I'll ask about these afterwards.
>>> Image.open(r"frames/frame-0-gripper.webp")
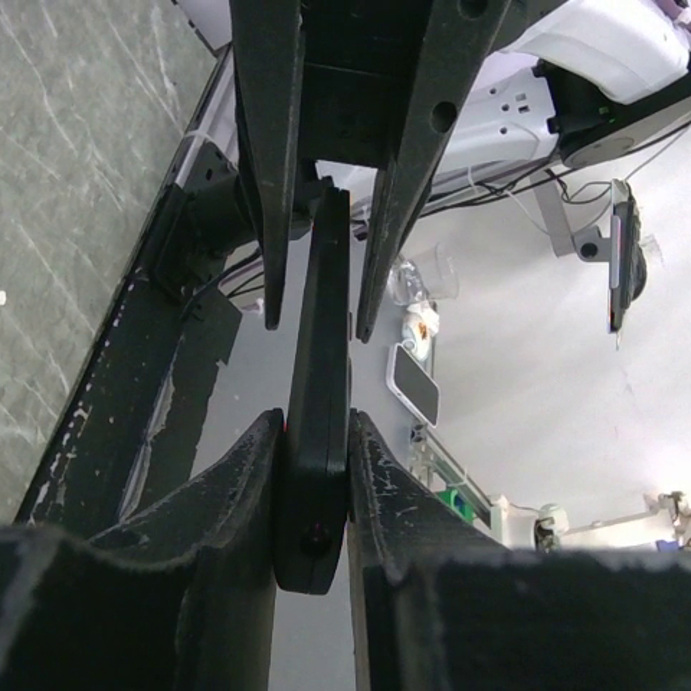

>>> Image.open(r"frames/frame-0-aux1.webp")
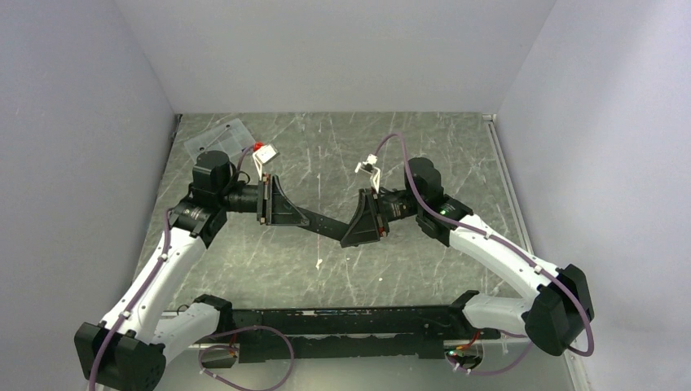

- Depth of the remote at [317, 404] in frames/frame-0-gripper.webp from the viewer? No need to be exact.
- About 0.12 m.
